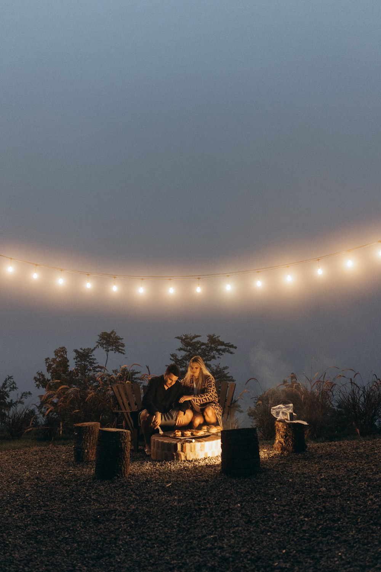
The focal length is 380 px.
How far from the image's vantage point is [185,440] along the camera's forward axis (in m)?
3.90

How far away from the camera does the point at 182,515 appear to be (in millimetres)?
2451

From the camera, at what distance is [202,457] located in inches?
151

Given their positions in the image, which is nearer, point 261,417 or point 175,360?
point 261,417

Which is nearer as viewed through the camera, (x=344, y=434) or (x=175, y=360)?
(x=344, y=434)

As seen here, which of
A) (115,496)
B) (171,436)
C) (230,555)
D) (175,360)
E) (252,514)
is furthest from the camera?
(175,360)

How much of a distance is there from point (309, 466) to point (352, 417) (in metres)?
2.35

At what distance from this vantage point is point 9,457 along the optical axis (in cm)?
464

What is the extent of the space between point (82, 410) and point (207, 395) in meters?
2.29

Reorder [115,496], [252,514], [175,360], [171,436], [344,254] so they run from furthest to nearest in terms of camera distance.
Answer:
[175,360], [344,254], [171,436], [115,496], [252,514]

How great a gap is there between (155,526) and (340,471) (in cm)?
171

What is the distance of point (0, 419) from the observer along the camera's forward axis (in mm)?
6527

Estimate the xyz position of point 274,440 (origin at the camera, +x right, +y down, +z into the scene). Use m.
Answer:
(1.18, 2.17, 5.35)

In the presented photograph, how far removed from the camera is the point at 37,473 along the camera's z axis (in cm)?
372

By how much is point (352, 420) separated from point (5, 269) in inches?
218

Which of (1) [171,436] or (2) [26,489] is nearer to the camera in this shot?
(2) [26,489]

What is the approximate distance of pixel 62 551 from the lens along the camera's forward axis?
2.11 m

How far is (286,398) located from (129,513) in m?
4.63

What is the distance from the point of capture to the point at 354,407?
537cm

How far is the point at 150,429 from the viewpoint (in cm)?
434

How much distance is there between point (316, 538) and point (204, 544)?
62cm

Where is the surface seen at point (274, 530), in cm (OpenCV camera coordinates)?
(48, 141, 219)

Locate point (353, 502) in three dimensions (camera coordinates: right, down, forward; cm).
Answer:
(107, 142, 250)
